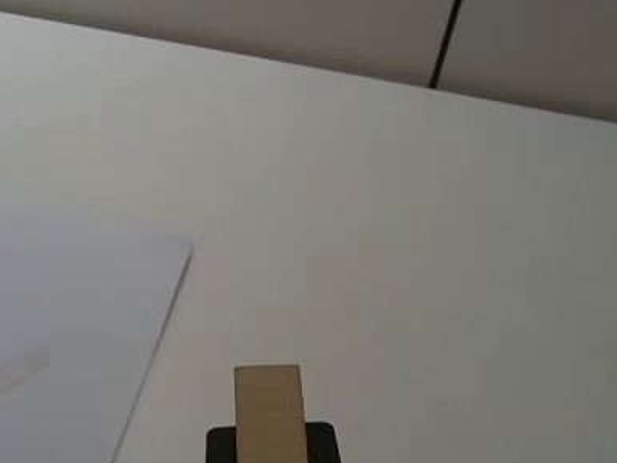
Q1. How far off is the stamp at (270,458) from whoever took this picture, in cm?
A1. 15.4 centimetres

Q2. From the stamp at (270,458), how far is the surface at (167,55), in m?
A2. 0.293 metres

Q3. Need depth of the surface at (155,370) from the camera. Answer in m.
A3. 0.256 metres

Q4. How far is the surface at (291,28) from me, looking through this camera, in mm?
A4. 385 millimetres

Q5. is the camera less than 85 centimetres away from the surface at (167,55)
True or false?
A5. true

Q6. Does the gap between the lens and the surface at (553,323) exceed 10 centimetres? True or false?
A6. true

